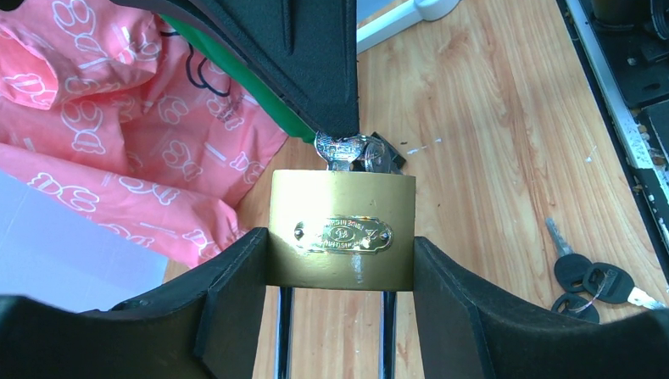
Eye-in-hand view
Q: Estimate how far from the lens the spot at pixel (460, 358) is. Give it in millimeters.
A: 79 millimeters.
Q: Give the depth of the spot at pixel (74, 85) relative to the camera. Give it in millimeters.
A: 373 millimeters.
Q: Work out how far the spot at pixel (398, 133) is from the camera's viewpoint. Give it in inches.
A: 17.6 inches.
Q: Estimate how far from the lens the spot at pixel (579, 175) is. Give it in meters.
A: 0.296 meters.
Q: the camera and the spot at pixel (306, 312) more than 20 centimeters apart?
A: Yes.
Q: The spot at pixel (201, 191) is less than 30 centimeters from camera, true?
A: No.
